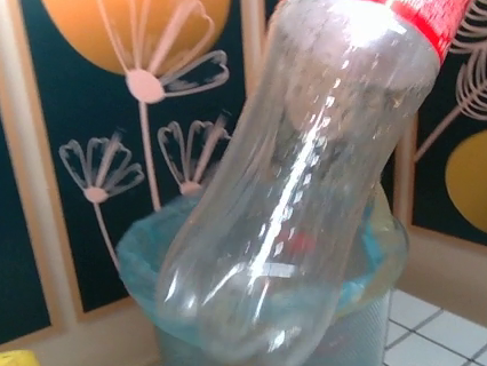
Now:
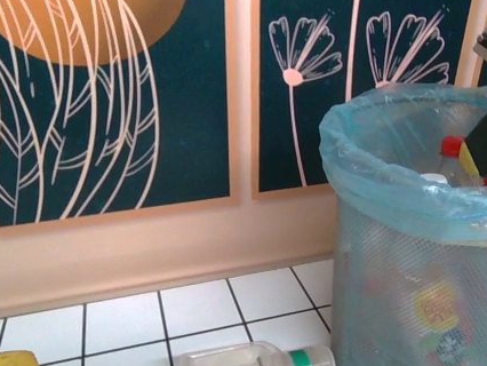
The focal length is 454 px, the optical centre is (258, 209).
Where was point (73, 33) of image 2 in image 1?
out of view
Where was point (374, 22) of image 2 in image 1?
[165, 133]
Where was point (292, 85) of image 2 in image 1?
[96, 202]
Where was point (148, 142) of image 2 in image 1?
out of view
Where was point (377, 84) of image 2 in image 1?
[181, 186]
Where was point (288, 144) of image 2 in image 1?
[105, 259]
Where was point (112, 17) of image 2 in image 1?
out of view
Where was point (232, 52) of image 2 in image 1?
[24, 181]
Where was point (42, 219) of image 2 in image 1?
out of view
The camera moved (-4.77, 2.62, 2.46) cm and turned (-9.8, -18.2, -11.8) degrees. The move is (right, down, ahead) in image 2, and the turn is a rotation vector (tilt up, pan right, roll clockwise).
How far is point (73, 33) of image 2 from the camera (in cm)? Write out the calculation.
In image 1: out of view, so can't triangulate
Depth ~ 50.0 cm
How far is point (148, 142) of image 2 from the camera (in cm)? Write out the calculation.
In image 1: out of view, so can't triangulate
Depth ~ 58.3 cm
